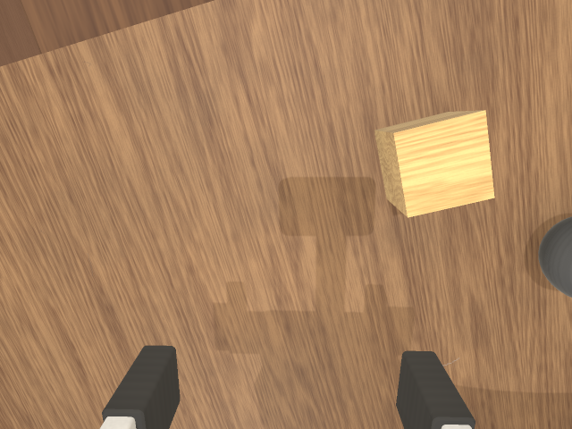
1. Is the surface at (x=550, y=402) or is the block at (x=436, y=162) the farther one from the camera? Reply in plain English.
That would be the surface at (x=550, y=402).
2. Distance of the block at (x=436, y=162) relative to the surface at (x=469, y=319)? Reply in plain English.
Straight line: 4.3in.
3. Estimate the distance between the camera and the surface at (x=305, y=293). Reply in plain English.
It's roughly 7.9in from the lens.
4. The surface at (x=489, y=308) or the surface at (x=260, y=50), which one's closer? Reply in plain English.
The surface at (x=260, y=50) is closest.
